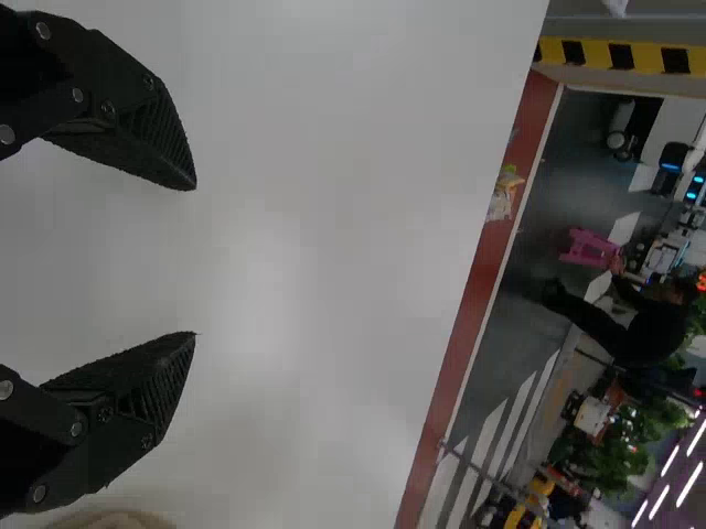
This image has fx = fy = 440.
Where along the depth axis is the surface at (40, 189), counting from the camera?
It's about 195 millimeters away.
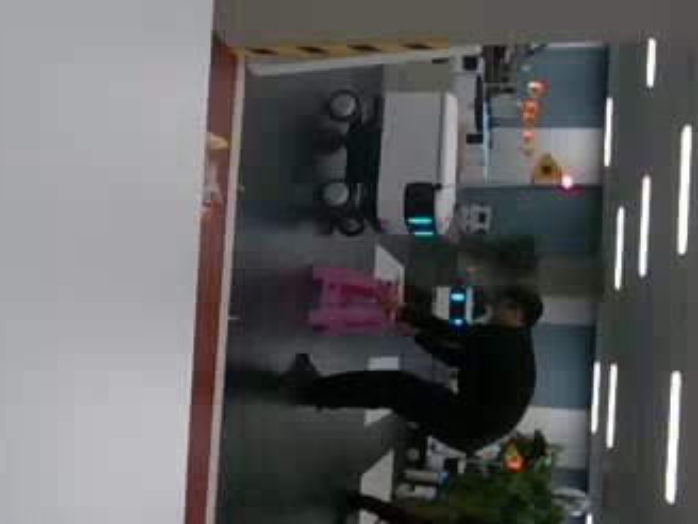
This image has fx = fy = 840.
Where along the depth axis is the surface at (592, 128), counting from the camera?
It's about 9425 millimeters away.
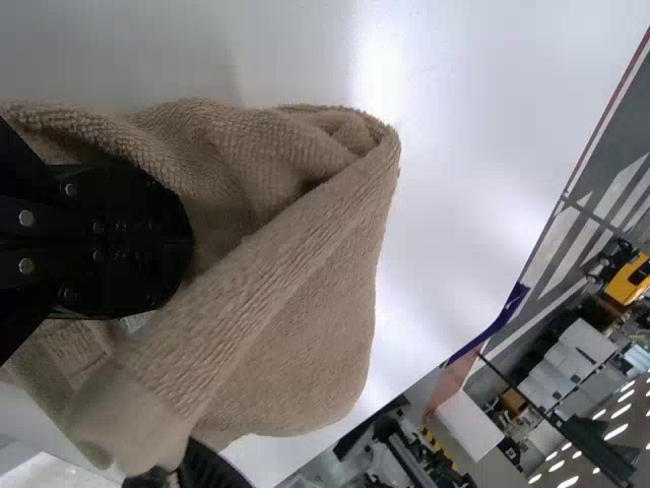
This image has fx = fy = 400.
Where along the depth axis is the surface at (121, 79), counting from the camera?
It's about 154 millimeters away.
